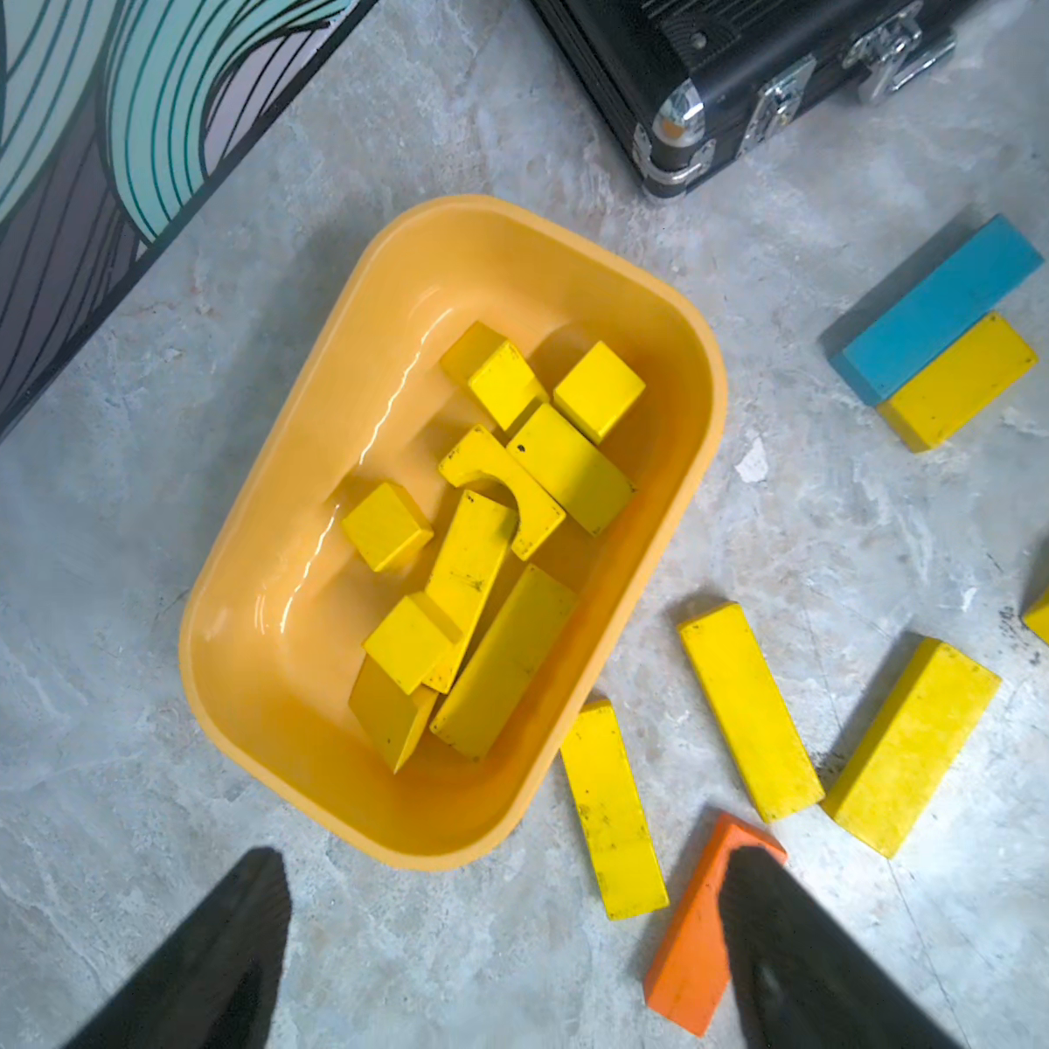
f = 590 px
<question>Toward the blue block at pixel 988,267: must the orange-yellow tub at pixel 288,602 shift left or right in the frame?</question>
<answer>right</answer>
<question>Relative to the small yellow brick at pixel 941,693, which way is the orange-yellow tub at pixel 288,602 in the photo: right or left?</question>
<answer>left</answer>
<question>quick one: does the blue block at pixel 988,267 move right or left to get to the orange bar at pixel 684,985?</question>
<answer>left</answer>
<question>In the frame, which way do you look from the orange bar to find the blue block at pixel 988,267: down or up?</question>
<answer>up</answer>
